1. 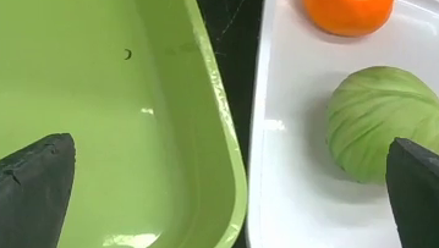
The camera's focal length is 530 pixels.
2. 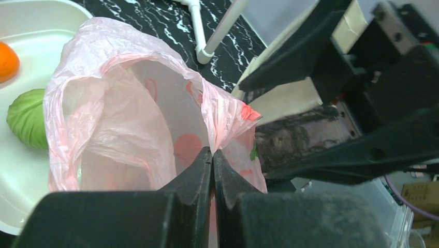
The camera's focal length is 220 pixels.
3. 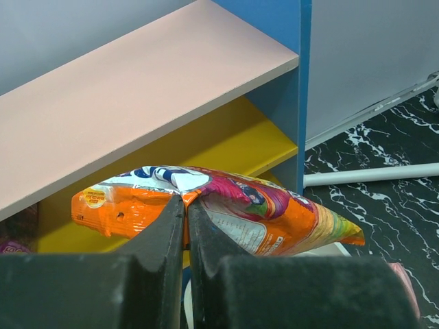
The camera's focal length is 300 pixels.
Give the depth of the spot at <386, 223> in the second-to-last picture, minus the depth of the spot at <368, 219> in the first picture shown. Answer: 313 millimeters
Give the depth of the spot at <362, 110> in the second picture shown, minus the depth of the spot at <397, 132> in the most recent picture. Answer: -512 millimeters
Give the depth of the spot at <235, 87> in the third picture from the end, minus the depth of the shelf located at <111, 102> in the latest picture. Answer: 169 millimeters
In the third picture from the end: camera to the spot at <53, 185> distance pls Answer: 136 millimeters
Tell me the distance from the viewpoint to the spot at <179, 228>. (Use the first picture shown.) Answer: 391 millimeters
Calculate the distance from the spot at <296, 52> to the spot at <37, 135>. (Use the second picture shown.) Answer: 370 millimeters
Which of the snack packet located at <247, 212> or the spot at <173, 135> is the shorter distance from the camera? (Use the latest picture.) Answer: the snack packet located at <247, 212>
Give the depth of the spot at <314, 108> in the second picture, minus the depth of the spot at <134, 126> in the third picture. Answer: 41 millimeters
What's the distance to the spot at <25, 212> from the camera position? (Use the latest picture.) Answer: 349 millimeters
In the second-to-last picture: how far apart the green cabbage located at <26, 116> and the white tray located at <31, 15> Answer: 206 millimeters
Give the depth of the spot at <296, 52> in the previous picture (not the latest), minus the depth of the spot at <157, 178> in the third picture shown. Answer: 45 millimeters
